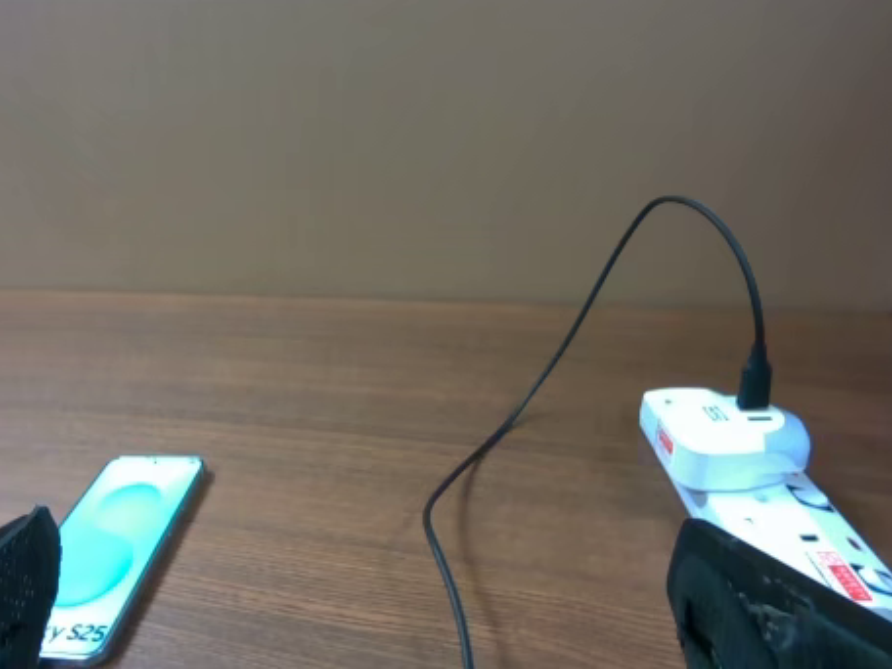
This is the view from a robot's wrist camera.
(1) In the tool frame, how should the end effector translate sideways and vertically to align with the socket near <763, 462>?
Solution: Move the gripper 21 cm to the right and 13 cm down.
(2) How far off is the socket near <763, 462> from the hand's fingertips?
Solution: Looks like 31 cm.
